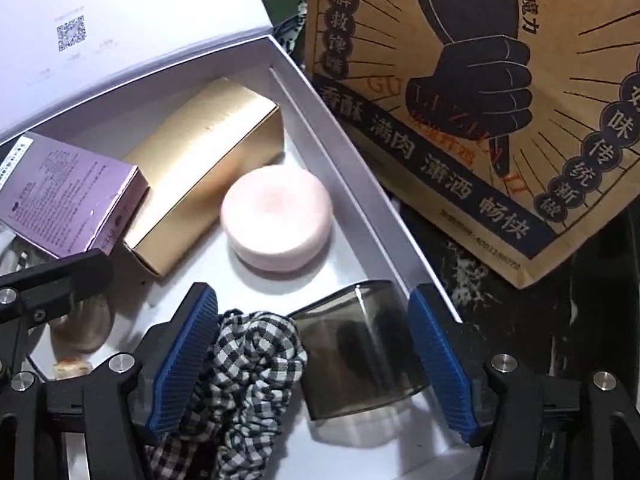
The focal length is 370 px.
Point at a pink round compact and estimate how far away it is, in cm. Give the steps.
Pixel: (276, 212)
Opposite edges: (221, 219), (332, 219)
Apparent span = 332 - 221 = 111 px
Actual span ~ 5.0 cm
Distance from the camera = focal length * actual span / apparent span = 370 * 5.0 / 111 = 16.7 cm
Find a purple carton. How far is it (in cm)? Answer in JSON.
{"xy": [70, 199], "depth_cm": 12.9}
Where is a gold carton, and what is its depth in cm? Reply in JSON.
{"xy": [229, 129], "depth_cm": 16.9}
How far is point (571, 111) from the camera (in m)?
0.09
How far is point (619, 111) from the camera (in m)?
0.08
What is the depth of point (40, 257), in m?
0.13
